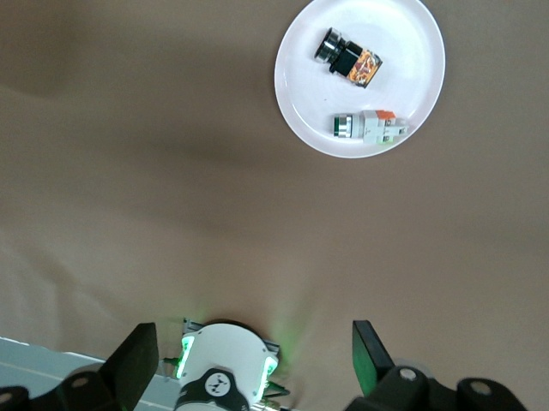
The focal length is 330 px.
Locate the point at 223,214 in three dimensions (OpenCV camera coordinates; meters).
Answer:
(-0.079, 0.011, 0.497)

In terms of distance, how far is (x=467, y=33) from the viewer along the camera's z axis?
1.139 feet

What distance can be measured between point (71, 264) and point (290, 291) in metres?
0.397

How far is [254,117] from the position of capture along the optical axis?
1.381 ft

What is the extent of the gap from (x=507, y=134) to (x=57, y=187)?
63.1cm

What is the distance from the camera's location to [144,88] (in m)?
0.421

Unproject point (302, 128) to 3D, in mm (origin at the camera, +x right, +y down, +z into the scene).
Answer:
(32, -97, 409)

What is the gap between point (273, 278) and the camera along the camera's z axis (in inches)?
21.48

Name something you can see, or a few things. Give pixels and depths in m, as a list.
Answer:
- orange switch (351,58): 0.348 m
- white plate (416,47): 0.353 m

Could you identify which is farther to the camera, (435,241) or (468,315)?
(468,315)

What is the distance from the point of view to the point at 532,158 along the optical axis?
1.308 feet

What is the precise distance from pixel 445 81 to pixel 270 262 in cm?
34.3

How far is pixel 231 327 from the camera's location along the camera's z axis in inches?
23.78

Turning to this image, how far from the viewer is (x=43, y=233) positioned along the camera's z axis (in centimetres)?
56.6

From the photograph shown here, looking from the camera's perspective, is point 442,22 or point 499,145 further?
point 499,145

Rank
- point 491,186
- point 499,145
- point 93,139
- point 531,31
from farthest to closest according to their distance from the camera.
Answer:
point 93,139 > point 491,186 > point 499,145 > point 531,31

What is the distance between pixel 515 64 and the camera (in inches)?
13.95

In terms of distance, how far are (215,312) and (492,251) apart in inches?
18.02
